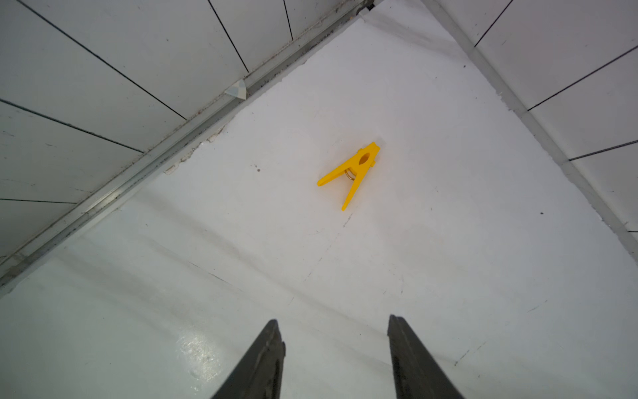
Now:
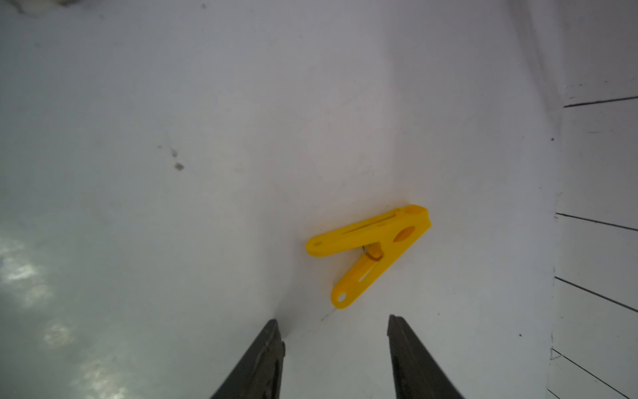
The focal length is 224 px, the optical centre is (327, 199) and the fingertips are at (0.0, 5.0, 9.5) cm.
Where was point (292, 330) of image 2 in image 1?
[325, 237]
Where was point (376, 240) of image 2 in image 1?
[348, 166]
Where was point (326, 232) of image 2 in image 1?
[326, 174]
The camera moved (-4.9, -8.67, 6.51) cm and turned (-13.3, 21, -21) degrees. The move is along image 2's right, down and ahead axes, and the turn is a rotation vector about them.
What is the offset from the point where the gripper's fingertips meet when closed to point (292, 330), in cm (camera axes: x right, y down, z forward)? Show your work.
Same point in image 1: (325, 237)
Lens distortion: small
With the camera's turn undone = (325, 237) rotated by (13.3, -21, 21) degrees = (236, 167)
Shift in y = 167 - 330 = -163 px
Pixels from centre = 167 - 199 = -32 px
Depth = (focal length · move down - pixels from centre · move ahead) / shift = (224 · (-8.67) - (-32) · 6.51) / (-163) = (-1942.08 - (-208.32)) / (-163) = -1733.76 / (-163) = 10.6 cm
Right of the camera ≈ -1.7 cm
Down from the camera ≈ 5.8 cm
From the fingertips = (right, down, depth) - fingertips = (-1.7, 5.8, 10.6) - (0.0, 5.0, 9.5) = (-1.7, 0.8, 1.1) cm
If I closed now, would that point be between the fingertips? maybe
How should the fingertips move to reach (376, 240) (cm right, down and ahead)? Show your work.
Same point in image 1: (348, 166)
Lens distortion: small
With the camera's turn undone = (348, 166) rotated by (13.3, -21, 21) degrees = (286, 104)
Shift in y = 104 - 240 = -136 px
Pixels from centre = 104 - 199 = -95 px
Depth = (focal length · move down - pixels from centre · move ahead) / shift = (224 · (-8.67) - (-95) · 6.51) / (-136) = (-1942.08 - (-618.45)) / (-136) = -1323.63 / (-136) = 9.7 cm
Right of the camera ≈ 2.1 cm
Down from the camera ≈ 1.6 cm
From the fingertips = (right, down, depth) - fingertips = (2.1, 1.6, 9.7) - (0.0, 5.0, 9.5) = (2.1, -3.4, 0.2) cm
If I closed now, would that point be between the fingertips? no
